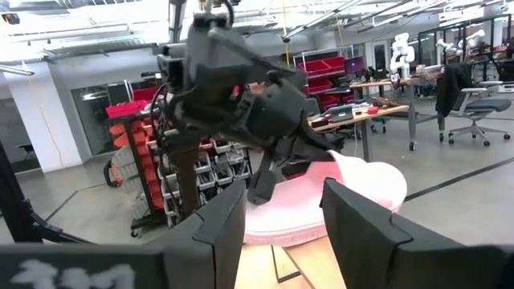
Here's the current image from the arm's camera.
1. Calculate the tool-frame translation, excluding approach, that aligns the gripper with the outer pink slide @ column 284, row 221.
2 centimeters to the right and 14 centimeters down
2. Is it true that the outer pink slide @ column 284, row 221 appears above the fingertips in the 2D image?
no
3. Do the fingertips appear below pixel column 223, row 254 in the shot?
no
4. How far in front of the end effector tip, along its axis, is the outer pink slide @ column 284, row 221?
16 centimeters
